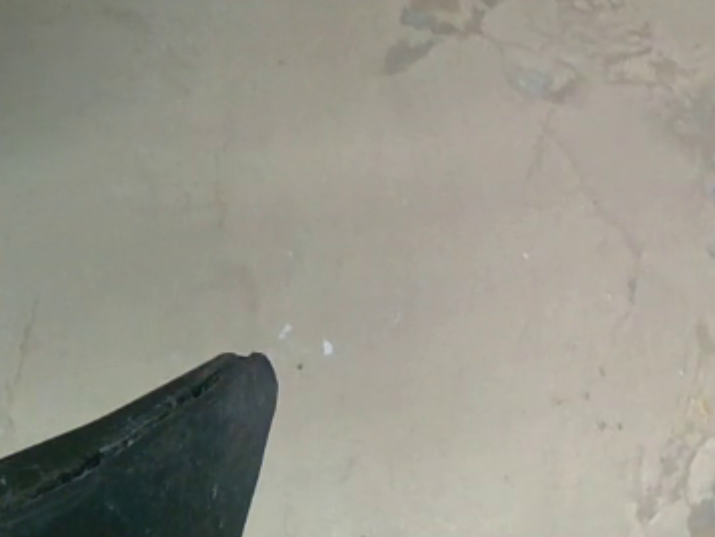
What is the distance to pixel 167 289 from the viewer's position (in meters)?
0.398

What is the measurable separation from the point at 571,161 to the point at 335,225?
0.146 metres

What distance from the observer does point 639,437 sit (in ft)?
1.598

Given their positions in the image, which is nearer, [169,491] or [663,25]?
[169,491]

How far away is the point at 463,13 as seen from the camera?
0.458 m

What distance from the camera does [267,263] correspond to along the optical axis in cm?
41.5

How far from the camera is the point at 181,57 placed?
40.5 centimetres

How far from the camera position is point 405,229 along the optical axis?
1.445 feet

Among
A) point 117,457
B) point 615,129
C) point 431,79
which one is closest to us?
point 117,457

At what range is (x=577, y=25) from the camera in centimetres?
48.6

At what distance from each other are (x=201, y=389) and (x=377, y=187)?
1.040 ft

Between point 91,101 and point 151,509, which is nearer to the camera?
point 151,509

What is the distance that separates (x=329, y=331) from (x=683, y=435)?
0.762 feet

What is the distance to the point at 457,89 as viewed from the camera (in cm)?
45.4

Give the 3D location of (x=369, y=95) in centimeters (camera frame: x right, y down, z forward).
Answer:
(0.7, -8.7, 43.7)

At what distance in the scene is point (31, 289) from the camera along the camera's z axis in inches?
14.99

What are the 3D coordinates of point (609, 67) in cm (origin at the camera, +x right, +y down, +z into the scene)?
(14.9, -12.0, 49.2)

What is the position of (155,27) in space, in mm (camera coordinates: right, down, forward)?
(-87, -107, 402)

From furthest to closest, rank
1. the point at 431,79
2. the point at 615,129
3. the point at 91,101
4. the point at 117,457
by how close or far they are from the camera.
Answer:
the point at 615,129
the point at 431,79
the point at 91,101
the point at 117,457

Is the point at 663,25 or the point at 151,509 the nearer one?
the point at 151,509

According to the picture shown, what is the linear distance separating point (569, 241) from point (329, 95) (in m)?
0.157

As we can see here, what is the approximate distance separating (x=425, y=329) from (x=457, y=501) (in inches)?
3.51

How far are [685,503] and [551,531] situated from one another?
9.7 centimetres
